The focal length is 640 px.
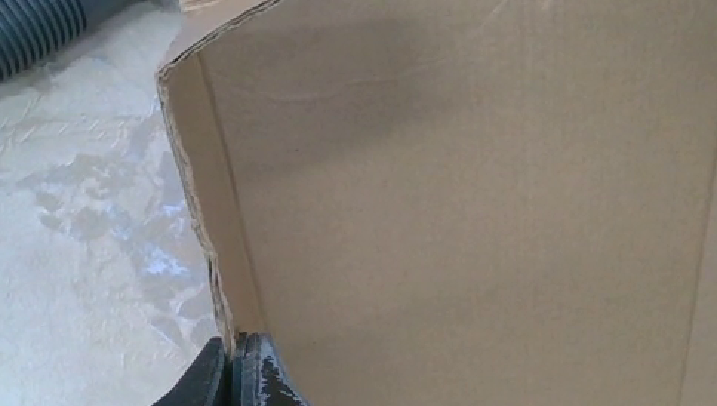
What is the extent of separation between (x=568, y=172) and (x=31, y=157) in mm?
269

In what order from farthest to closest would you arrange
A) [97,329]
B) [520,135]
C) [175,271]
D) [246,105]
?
[175,271] > [97,329] > [520,135] > [246,105]

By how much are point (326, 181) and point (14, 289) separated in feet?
0.659

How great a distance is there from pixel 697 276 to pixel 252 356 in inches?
6.34

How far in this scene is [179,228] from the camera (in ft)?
1.099

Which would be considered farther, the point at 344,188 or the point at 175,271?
the point at 175,271

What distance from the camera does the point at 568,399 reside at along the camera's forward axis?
23.0 centimetres

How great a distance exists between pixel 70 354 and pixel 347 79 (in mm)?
207

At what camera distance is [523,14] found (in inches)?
7.04

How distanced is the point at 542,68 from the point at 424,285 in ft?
0.235

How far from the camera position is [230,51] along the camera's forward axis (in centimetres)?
16.4

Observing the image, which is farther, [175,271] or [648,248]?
[175,271]

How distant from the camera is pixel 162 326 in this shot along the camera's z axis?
0.310 metres

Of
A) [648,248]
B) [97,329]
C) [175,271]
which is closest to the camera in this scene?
[648,248]

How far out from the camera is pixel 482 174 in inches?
7.61

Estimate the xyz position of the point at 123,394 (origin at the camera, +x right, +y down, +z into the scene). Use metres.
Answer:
(-0.113, 0.092, 0.290)

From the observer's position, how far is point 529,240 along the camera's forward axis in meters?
0.204

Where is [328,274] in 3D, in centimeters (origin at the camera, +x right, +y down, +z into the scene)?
(-1.0, 2.2, 19.3)

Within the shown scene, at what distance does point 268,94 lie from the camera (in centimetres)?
17.1

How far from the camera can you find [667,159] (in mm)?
202

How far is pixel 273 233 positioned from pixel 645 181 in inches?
4.44

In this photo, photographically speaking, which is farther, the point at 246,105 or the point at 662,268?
the point at 662,268

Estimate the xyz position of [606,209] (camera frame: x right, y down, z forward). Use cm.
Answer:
(7.4, 0.2, 20.4)
